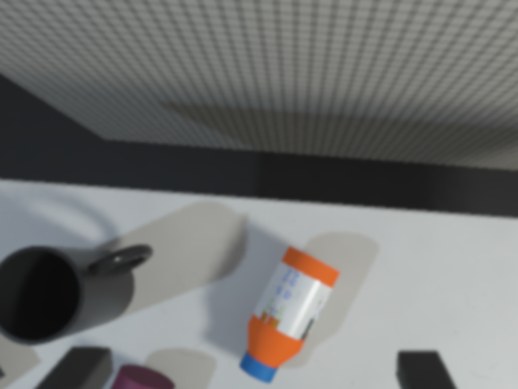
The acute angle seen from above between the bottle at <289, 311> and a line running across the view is 62 degrees.
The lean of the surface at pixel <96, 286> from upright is 0 degrees.
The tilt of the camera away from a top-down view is 9 degrees.
